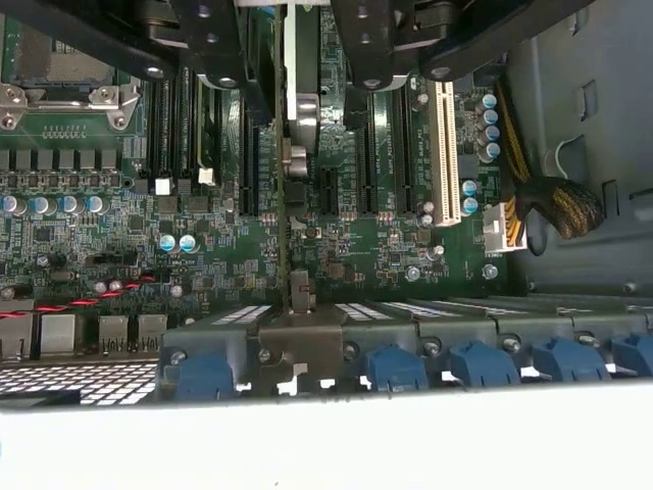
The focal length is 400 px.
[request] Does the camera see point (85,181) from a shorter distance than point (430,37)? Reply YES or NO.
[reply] NO
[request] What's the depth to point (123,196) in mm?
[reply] roughly 204 mm
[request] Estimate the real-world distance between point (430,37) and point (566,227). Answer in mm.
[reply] roughly 101 mm
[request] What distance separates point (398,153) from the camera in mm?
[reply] roughly 212 mm
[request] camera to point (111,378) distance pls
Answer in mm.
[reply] roughly 138 mm
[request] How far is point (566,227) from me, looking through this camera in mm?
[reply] roughly 152 mm
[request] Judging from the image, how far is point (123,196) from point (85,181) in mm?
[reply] roughly 21 mm
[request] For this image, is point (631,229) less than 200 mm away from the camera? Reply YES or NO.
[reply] YES
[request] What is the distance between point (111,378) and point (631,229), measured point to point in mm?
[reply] roughly 190 mm
